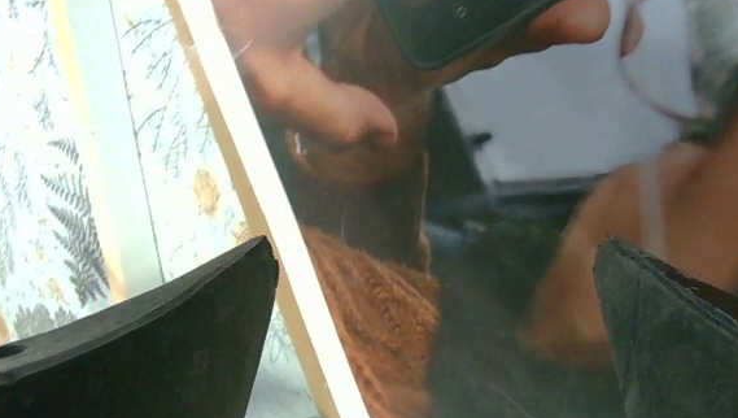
| measured depth of the surface at (113, 55) | 270 millimeters |
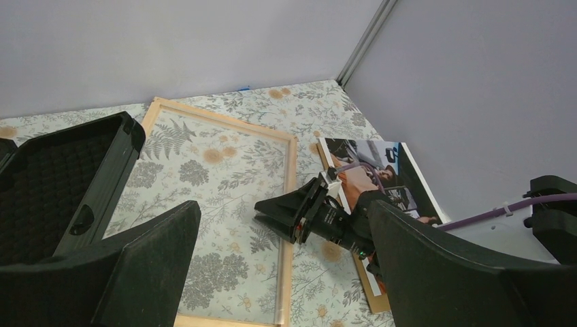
| measured depth of the surface at (171, 296) | 111 millimeters |
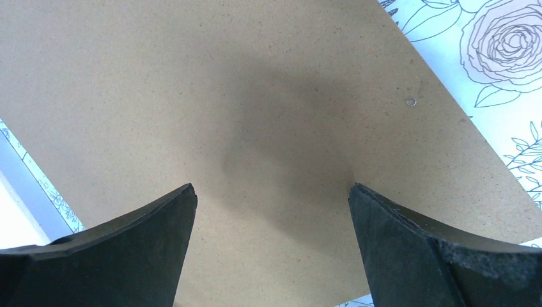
| measured depth of the surface at (444, 202) | 138 millimeters |
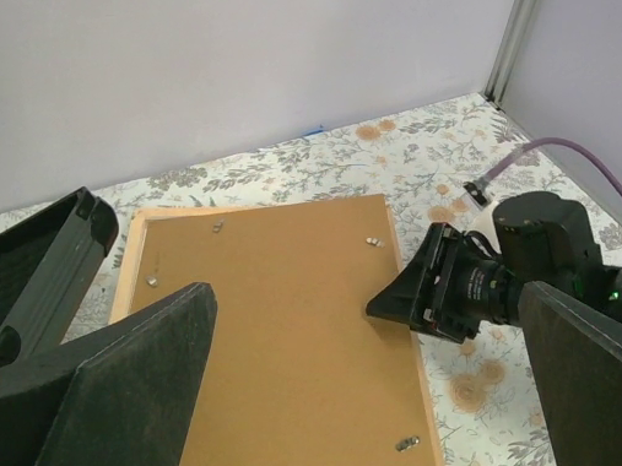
| measured depth of the surface at (228, 106) | 748 millimeters |
